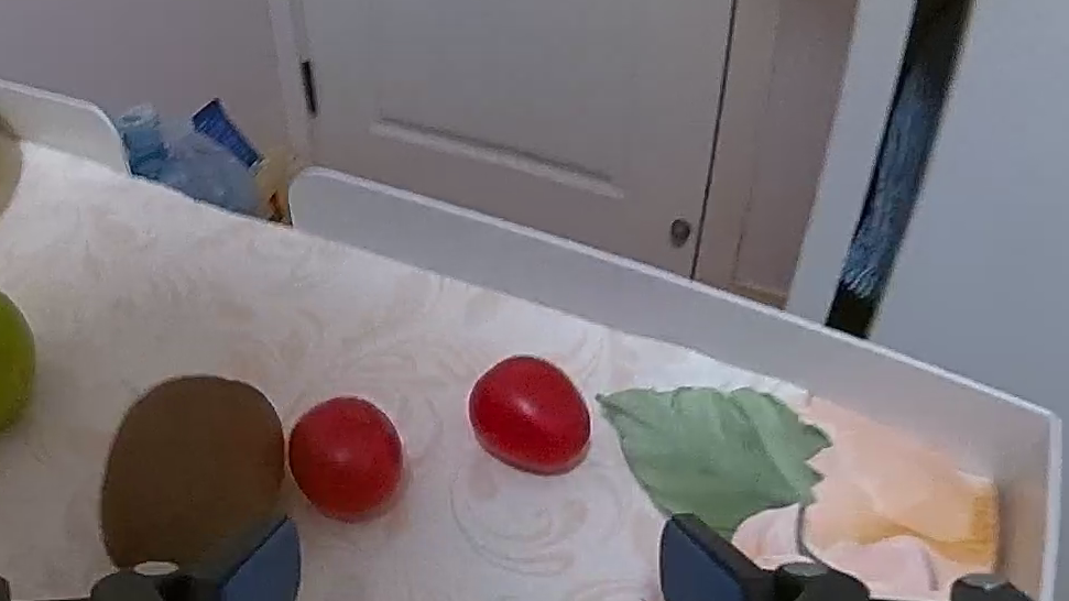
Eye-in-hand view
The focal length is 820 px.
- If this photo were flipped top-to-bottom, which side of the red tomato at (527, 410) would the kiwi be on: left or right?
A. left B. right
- A
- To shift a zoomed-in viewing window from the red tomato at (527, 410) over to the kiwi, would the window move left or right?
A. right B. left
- B
